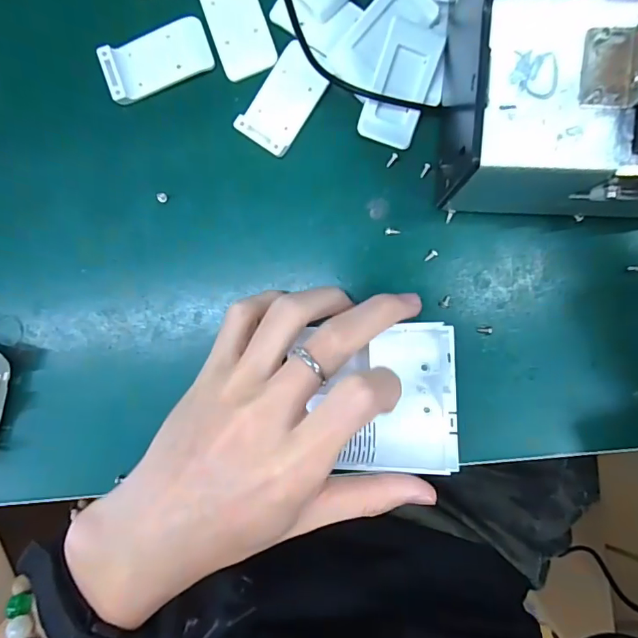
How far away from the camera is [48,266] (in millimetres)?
250

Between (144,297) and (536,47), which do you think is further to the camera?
(144,297)

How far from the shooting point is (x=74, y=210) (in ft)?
0.811

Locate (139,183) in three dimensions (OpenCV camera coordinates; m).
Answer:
(-0.096, -0.072, 0.245)

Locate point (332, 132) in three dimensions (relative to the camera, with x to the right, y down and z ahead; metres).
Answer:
(0.007, -0.095, 0.233)

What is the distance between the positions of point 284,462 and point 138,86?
0.674ft

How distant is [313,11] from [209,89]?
65mm

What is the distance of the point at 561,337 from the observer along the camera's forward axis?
230mm

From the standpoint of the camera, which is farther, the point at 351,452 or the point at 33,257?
the point at 33,257

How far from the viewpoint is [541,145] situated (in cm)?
15.3

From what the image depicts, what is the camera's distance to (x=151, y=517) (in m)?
0.188

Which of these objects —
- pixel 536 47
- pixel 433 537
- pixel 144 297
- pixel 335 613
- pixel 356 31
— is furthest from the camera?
pixel 433 537

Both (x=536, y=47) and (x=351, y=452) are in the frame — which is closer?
(x=536, y=47)

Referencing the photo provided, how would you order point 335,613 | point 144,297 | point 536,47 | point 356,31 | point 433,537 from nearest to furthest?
1. point 536,47
2. point 356,31
3. point 144,297
4. point 335,613
5. point 433,537

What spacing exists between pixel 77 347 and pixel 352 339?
159 mm

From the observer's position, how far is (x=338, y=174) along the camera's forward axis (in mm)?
236

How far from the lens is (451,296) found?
232 millimetres

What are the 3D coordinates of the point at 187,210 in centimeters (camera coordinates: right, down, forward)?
(-7.0, -5.8, 24.5)

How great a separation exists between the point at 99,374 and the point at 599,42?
0.262m

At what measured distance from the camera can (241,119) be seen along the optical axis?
23.2 cm

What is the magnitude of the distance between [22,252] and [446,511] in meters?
0.353

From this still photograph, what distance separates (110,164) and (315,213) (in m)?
0.114

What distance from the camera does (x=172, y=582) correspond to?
193mm
